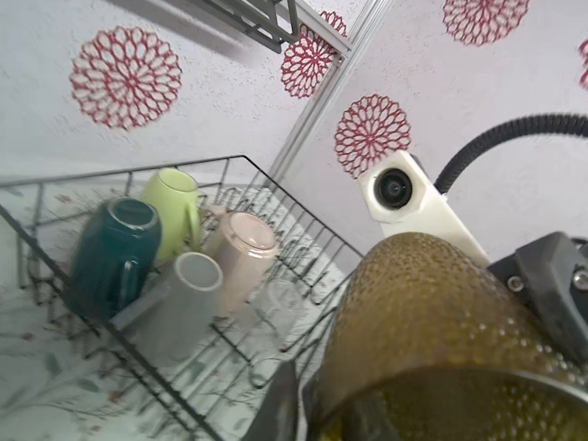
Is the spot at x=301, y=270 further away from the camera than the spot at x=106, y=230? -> yes
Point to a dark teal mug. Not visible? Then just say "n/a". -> x=115, y=251
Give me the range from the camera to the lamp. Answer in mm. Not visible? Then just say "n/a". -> n/a
